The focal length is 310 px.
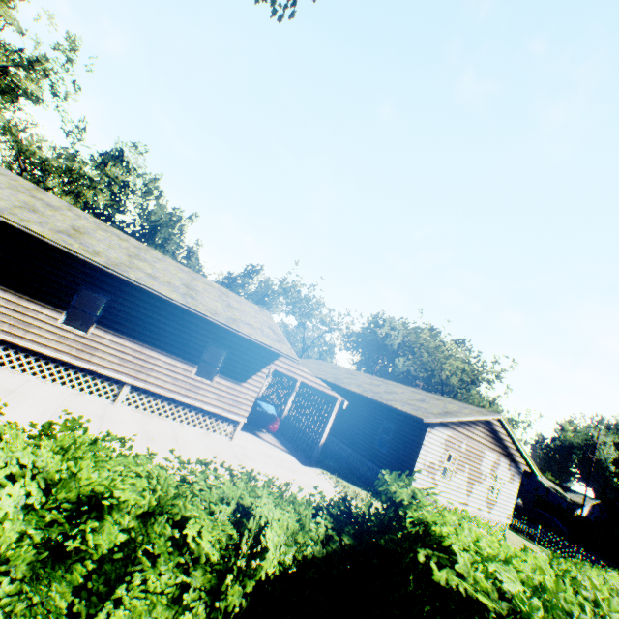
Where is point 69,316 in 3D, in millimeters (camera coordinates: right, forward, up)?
(-14779, 19031, -446)

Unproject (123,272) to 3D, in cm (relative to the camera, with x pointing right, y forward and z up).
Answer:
(-653, 1086, 131)

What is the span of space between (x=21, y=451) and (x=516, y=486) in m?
26.1

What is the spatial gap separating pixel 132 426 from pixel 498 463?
20672mm

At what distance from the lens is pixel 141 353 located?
12.1 metres

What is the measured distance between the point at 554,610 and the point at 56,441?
4.76 m

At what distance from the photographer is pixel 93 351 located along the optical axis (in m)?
11.4

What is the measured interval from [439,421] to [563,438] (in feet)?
267

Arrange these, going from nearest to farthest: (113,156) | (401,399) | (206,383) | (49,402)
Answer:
1. (49,402)
2. (206,383)
3. (401,399)
4. (113,156)

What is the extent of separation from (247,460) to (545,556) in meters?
9.53

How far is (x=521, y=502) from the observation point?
4209cm

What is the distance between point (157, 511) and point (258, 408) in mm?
15967

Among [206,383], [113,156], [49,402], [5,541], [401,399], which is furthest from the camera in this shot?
[113,156]

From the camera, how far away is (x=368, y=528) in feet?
14.0

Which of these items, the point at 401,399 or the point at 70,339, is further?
the point at 401,399

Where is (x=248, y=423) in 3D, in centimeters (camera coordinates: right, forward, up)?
(-358, 1805, -663)

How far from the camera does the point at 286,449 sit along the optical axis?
17.1m

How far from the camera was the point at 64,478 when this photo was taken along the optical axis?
268cm

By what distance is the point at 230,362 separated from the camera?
45.3ft

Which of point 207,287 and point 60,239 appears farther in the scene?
point 207,287

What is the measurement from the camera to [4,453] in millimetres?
2555

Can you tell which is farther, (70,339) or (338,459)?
(338,459)

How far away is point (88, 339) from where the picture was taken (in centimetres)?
1131
